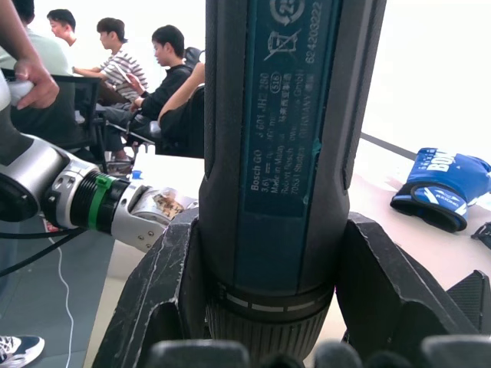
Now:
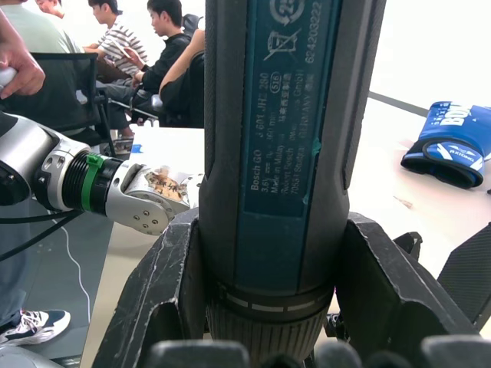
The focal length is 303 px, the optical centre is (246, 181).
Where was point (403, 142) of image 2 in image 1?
[393, 184]
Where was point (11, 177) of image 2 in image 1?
[24, 197]
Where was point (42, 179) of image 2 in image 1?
[52, 198]
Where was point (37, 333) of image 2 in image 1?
[6, 360]
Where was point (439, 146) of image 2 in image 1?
[426, 189]
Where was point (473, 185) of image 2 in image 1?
[458, 229]
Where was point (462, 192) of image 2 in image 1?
[448, 236]
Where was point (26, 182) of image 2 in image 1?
[36, 201]
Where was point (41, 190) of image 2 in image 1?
[51, 209]
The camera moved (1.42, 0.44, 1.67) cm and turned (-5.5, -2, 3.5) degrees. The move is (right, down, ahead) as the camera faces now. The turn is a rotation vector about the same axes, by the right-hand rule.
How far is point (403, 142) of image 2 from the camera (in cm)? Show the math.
Match in image 1: (393, 184)
Lens distortion: small
With the camera's turn undone = (393, 184) rotated by (5.5, 2, -3.5) degrees = (406, 145)
Shift in x = 406 − 403 = 3 px, too small to triangulate
Depth ≈ 73.4 cm
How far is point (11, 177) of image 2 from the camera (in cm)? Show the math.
Match in image 1: (24, 197)
Lens distortion: small
With the camera's turn undone = (24, 197) rotated by (5.5, 2, -3.5) degrees = (41, 181)
Shift in x = 41 − 11 = 30 px
Pixels from centre = 41 − 246 = -205 px
Depth = (focal length × move right − pixels from centre × move ahead) / shift = (303 × 1.42 − (-205) × 1.67) / 30 = (430.26 − (-342.35)) / 30 = 772.61 / 30 = 25.8 cm
